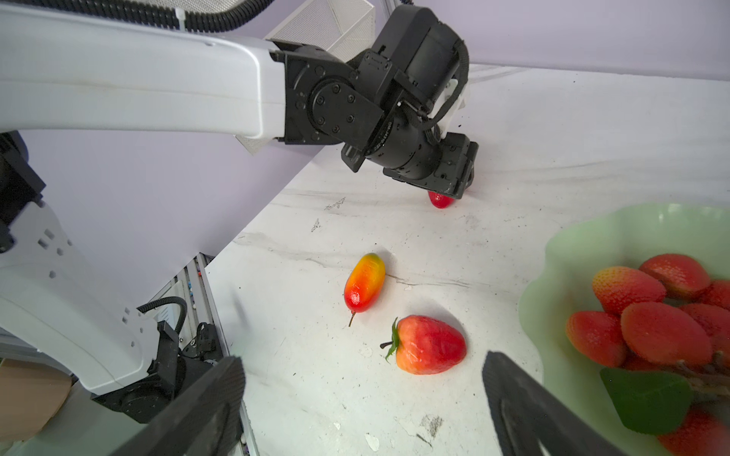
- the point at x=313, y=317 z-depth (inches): 15.3
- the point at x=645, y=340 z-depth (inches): 6.5
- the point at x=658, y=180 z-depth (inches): 11.4
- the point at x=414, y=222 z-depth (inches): 15.8
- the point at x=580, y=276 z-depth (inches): 9.6
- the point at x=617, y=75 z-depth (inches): 15.0
